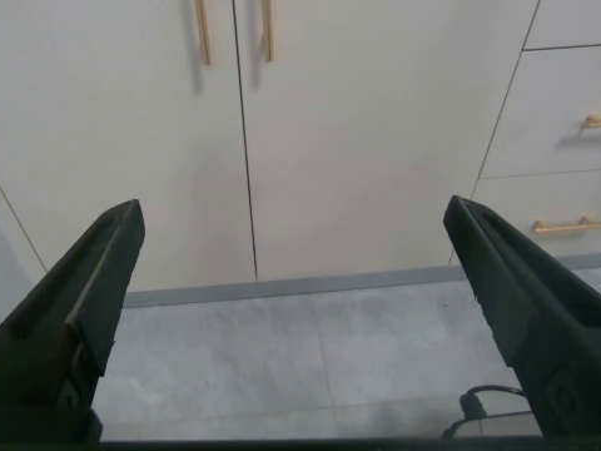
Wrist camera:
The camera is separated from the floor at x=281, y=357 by 88.3 centimeters.
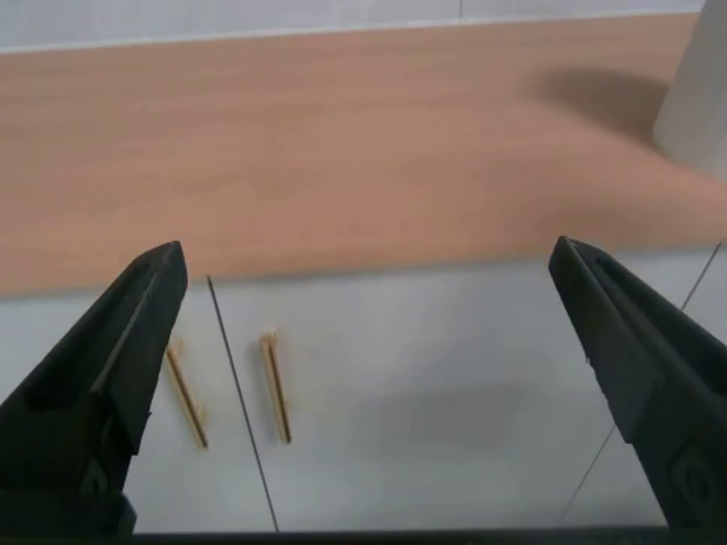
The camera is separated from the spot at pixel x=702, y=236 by 37.1 centimeters.
